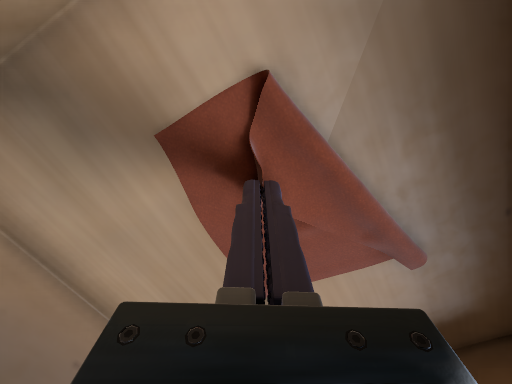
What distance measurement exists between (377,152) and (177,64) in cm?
16.1

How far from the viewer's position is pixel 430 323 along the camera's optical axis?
5.7cm

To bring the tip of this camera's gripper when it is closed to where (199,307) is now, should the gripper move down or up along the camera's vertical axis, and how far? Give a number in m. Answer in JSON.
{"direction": "down", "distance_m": 0.031}

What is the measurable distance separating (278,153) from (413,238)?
156 millimetres

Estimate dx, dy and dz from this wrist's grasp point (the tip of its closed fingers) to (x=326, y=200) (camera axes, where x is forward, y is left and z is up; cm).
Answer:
(2.6, -5.7, -0.8)

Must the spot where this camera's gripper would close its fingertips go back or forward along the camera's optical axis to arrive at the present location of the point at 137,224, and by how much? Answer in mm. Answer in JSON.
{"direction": "forward", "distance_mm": 40}

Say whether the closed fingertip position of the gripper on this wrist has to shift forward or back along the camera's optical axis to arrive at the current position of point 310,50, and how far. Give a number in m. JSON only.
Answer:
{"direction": "back", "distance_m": 0.019}

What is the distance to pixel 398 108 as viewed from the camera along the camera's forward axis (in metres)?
0.165

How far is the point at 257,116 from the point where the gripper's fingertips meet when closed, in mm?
53

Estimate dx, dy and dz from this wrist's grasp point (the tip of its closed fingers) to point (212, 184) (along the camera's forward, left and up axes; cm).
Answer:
(2.2, 4.0, 0.5)

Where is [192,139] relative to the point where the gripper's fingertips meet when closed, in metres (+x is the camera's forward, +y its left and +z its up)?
(0.006, 0.053, 0.039)

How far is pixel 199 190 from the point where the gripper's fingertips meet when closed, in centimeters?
5.7

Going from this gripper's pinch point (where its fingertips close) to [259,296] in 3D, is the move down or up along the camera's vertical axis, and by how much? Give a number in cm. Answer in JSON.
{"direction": "down", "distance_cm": 3.6}

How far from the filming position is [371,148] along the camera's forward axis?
0.178 metres

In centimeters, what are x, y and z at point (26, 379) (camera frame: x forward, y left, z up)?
(18.5, 18.7, -15.3)

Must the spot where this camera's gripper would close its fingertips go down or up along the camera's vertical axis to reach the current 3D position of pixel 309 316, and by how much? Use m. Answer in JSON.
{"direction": "down", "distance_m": 0.033}

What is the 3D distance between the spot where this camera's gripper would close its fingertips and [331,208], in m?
0.071

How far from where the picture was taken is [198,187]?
0.627 ft

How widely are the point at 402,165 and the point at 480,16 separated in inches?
3.94

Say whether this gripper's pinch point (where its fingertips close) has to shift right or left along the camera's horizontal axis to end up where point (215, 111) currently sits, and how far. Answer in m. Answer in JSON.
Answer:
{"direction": "left", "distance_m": 0.033}
